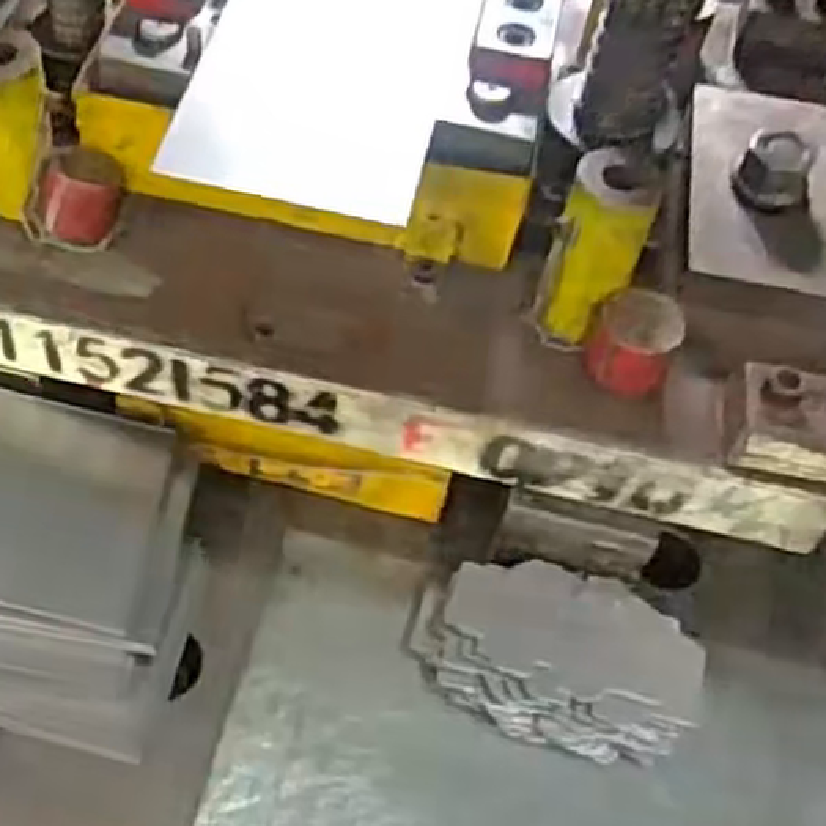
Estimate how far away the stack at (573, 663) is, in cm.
60.7
